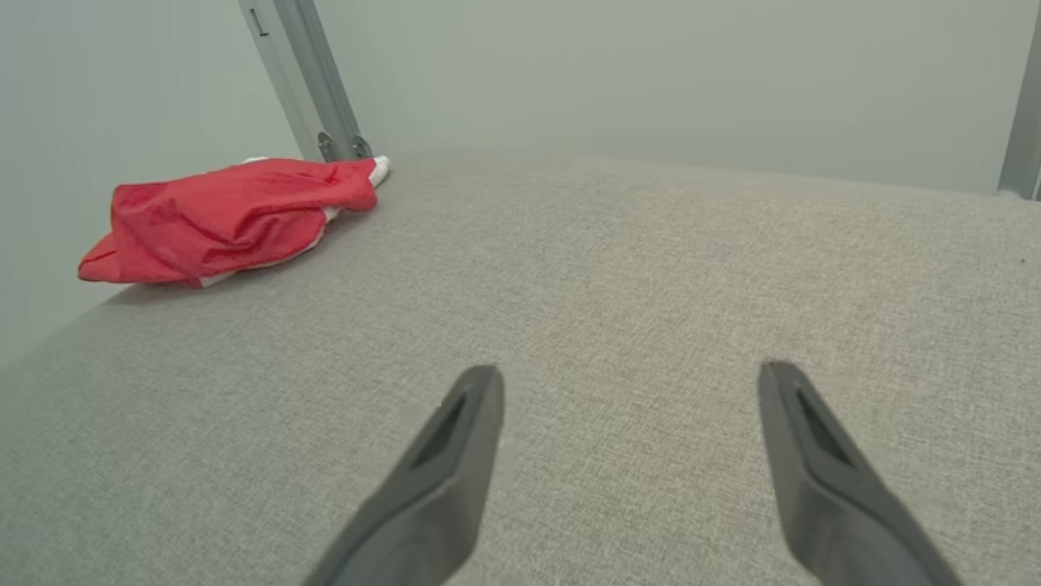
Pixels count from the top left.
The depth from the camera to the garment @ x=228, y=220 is 40.3cm.
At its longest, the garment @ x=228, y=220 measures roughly 20.9cm.
